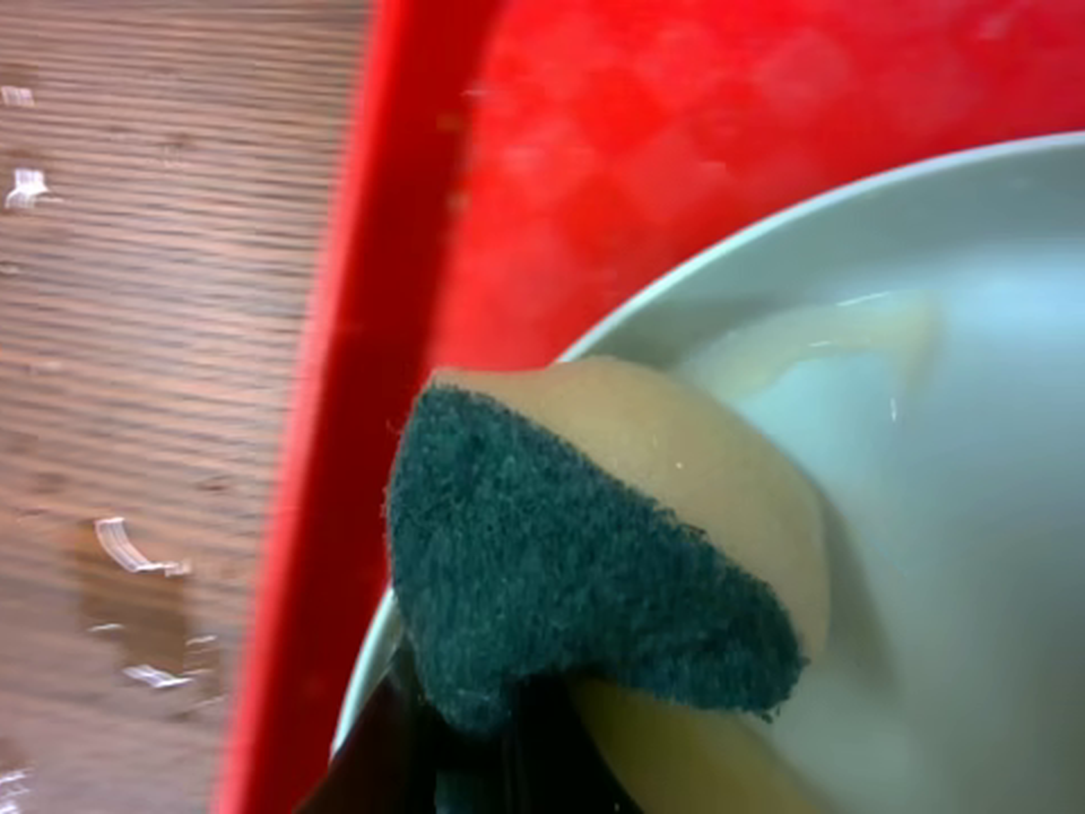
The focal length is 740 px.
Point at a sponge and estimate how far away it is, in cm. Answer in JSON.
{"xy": [604, 532], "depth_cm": 7.6}
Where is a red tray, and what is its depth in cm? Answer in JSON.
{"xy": [586, 132], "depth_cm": 11.5}
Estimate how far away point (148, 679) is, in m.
0.121
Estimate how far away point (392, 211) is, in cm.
10.9
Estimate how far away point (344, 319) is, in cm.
10.5
